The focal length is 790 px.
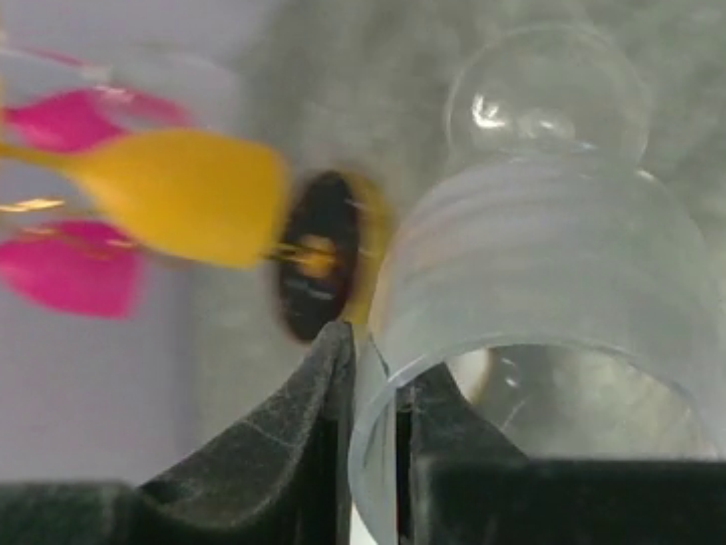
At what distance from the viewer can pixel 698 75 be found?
1.376ft

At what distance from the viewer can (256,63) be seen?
856 millimetres

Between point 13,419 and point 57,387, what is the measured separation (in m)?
0.053

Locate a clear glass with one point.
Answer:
(552, 280)

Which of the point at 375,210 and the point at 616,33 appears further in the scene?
the point at 375,210

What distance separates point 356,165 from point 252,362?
0.234 m

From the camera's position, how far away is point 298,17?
794 millimetres

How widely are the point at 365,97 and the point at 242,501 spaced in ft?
2.170

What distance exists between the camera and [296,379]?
0.380ft

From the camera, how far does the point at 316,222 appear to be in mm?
681

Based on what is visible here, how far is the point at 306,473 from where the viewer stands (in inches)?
3.30

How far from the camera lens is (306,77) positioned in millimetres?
765

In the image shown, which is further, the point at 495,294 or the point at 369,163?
the point at 369,163

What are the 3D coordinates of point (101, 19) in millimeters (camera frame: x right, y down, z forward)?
(-268, -261, 824)

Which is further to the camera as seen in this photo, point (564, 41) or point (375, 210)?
point (375, 210)

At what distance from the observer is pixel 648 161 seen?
44.0 cm

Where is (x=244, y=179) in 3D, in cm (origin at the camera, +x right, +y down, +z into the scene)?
(-7.0, -5.6, 47.8)

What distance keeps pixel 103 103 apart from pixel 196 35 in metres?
0.344
